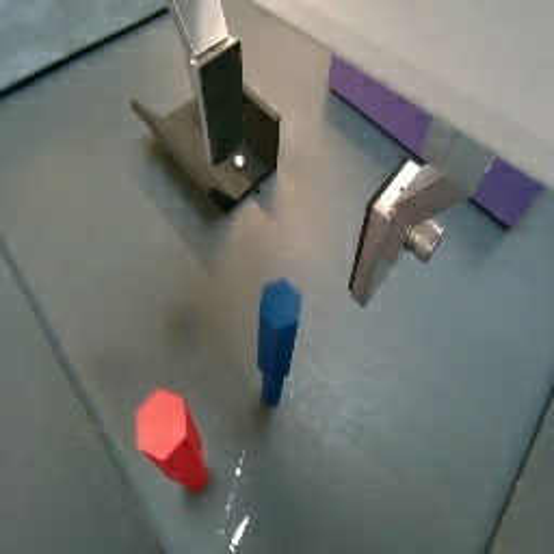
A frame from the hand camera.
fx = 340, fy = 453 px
When point (539, 256) and point (148, 323) are compared by camera distance, the farther is point (539, 256).
Comparing how far point (360, 109) and point (310, 524) are from the camera, the nearer is point (310, 524).
Of the two, point (520, 210) and point (239, 381), the farther is point (520, 210).
Point (529, 293) has a depth from the camera of 297 millimetres.
A straight line from point (148, 323) to point (529, 293) would be 329 millimetres long.
